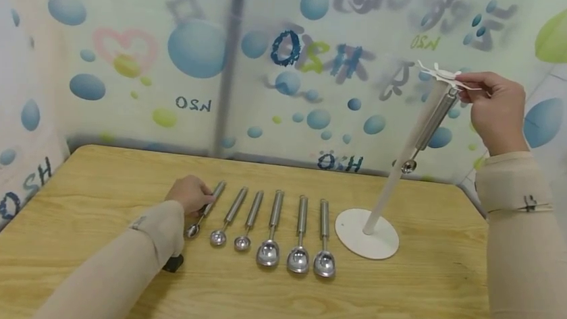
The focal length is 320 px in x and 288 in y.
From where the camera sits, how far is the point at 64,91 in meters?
0.665

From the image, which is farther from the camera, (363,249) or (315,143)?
(315,143)

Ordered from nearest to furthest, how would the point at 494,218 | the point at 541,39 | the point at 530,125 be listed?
the point at 494,218 < the point at 541,39 < the point at 530,125

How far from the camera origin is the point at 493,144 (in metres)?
0.415

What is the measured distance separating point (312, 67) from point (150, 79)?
1.147 ft

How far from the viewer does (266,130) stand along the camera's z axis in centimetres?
78.5

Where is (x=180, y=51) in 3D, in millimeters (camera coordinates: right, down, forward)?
(-208, -242, 635)

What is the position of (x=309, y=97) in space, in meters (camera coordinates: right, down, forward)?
(0.061, -0.161, 0.731)

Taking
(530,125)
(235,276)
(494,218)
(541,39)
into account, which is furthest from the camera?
(530,125)

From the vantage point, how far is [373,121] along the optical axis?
78.4 cm

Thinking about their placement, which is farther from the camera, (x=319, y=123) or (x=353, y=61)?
(x=319, y=123)

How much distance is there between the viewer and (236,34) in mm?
608

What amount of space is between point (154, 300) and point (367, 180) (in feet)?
1.863

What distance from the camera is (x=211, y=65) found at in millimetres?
650

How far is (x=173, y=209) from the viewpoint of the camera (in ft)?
1.669

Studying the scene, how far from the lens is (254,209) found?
68.5cm

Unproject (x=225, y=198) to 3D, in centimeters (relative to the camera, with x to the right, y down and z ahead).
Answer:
(-12.2, 9.0, 69.5)

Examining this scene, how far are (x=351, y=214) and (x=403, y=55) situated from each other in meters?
0.409

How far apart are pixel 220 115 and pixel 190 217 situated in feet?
0.846

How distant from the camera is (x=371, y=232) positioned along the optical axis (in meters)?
0.691

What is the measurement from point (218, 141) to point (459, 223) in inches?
24.32

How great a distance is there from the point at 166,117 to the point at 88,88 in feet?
0.550
